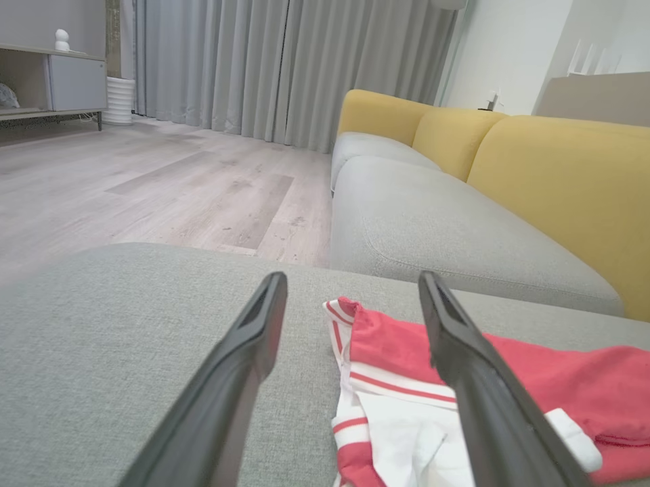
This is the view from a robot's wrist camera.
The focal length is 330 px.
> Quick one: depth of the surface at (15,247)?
approx. 972 mm
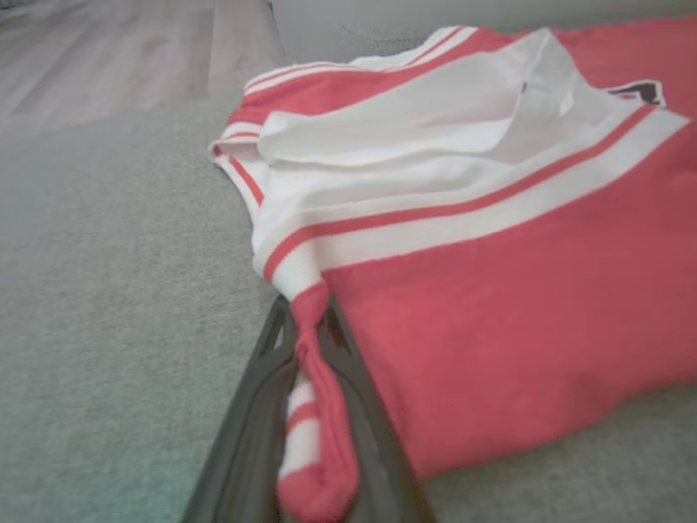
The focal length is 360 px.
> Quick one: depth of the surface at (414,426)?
approx. 79 mm
